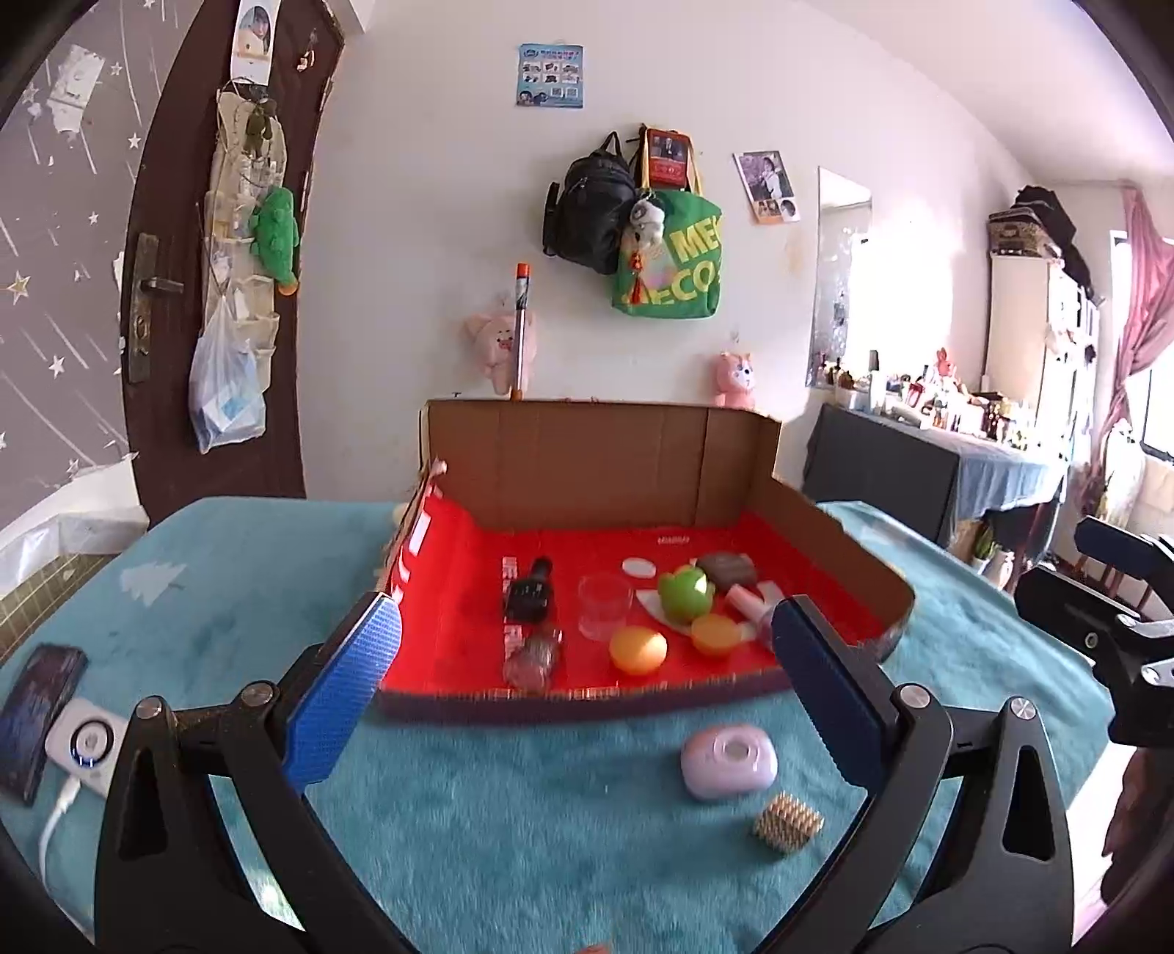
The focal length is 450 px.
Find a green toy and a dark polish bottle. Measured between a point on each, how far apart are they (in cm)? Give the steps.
Green toy: pixel (684, 593), depth ≈ 32.2 cm
Dark polish bottle: pixel (529, 595), depth ≈ 32.3 cm
Gap across the image ≈ 11.5 cm
Depth gap = 32.3 − 32.2 = 0.1 cm
Total distance = √(gap across the image² + depth gap²) = √(11.5² + 0.1²) = 11.5 cm
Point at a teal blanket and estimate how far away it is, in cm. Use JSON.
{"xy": [513, 807], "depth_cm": 17.5}
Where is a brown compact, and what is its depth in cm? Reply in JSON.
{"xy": [726, 567], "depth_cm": 38.1}
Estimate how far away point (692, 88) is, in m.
1.107
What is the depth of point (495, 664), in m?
0.273
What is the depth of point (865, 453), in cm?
129.5
